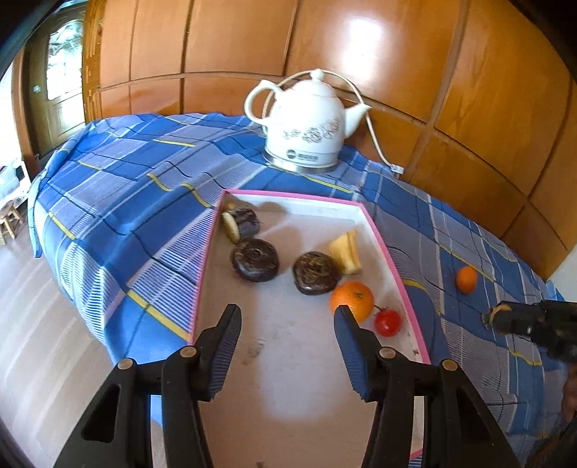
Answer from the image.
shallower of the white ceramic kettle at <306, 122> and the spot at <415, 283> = the spot at <415, 283>
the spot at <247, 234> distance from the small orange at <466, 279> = 31 centimetres
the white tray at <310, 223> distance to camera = 29 centimetres
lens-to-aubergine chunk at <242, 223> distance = 22 centimetres
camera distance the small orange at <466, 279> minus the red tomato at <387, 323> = 7 centimetres
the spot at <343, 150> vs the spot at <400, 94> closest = the spot at <400, 94>
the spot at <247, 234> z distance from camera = 23 centimetres
